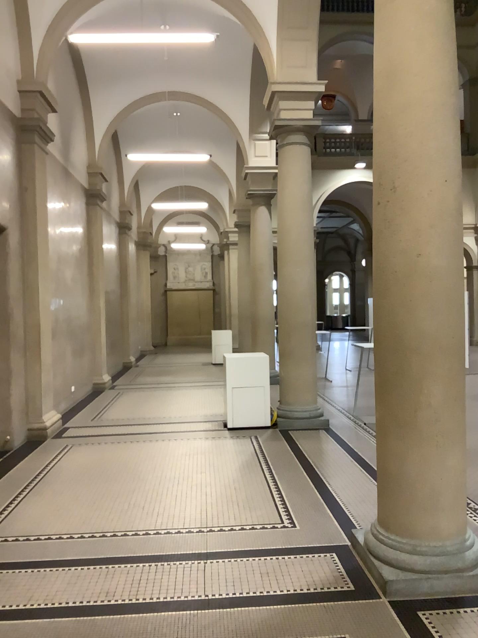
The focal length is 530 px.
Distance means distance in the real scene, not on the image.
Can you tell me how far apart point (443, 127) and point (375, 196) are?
1.78 feet

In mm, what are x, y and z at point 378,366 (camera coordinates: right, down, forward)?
(872, 337, 3314)

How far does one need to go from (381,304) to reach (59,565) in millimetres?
2677

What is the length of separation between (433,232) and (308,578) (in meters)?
2.20

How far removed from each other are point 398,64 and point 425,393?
195 centimetres

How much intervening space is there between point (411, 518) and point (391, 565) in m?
0.29

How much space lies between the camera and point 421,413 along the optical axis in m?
3.16

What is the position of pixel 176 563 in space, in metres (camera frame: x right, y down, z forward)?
(-0.40, 1.64, 3.48)

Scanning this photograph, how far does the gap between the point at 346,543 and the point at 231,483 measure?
1.49 m

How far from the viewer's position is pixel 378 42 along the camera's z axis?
3281 mm

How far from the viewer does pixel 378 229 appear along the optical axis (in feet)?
10.8

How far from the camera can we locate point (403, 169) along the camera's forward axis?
3.18m

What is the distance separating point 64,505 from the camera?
14.9ft

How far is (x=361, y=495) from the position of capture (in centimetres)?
448

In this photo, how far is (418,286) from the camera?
3164 mm

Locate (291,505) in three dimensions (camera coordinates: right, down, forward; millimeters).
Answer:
(434, 1577, 4344)

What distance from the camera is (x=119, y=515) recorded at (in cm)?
430

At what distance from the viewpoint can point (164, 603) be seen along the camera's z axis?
301cm
